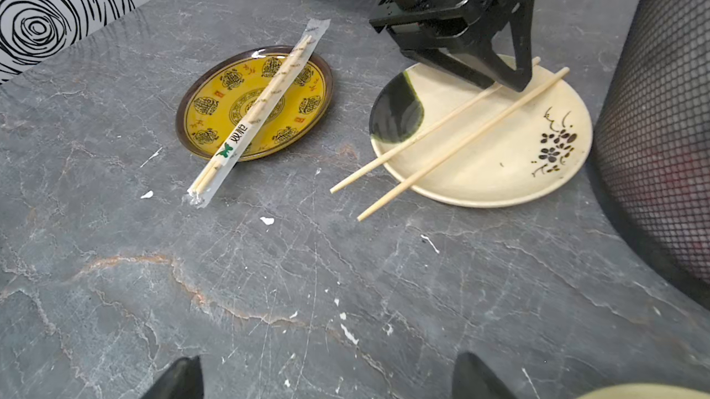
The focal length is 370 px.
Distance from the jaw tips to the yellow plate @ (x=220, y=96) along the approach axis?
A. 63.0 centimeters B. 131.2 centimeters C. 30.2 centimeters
C. 30.2 centimeters
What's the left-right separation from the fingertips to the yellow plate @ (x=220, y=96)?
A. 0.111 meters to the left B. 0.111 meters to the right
A. 0.111 meters to the left
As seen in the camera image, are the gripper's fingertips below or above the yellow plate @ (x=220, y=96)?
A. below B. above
A. below
